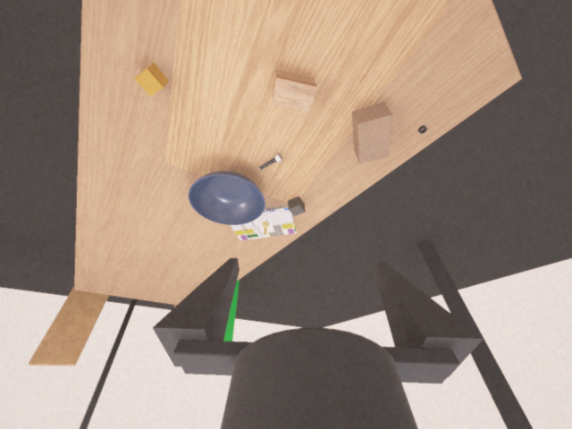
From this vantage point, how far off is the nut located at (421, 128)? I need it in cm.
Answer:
Close to 39.2cm.
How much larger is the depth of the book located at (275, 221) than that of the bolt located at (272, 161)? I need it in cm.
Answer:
By about 15.8cm.
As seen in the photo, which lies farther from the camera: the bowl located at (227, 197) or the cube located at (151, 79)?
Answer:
My answer is the bowl.
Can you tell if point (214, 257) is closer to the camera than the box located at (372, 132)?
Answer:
No.
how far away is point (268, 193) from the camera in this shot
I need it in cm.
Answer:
Its depth is about 51.7cm.
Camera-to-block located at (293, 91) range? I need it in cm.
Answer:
31.0cm, roughly.
